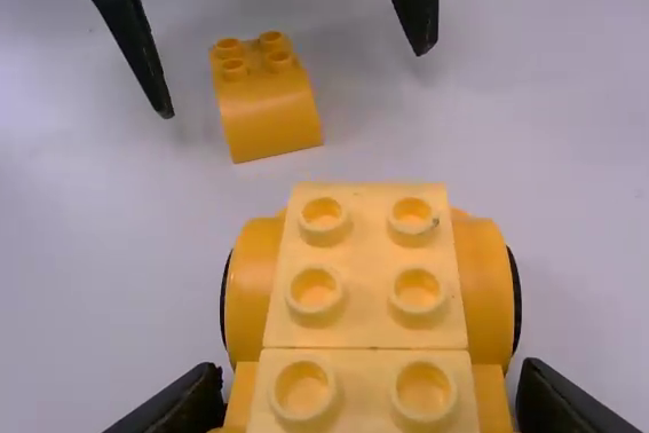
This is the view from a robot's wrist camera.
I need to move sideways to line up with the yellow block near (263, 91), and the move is 3.6 cm left.
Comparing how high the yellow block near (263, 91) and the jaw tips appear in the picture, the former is higher.
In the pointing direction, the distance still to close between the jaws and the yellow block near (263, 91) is 8.6 cm.
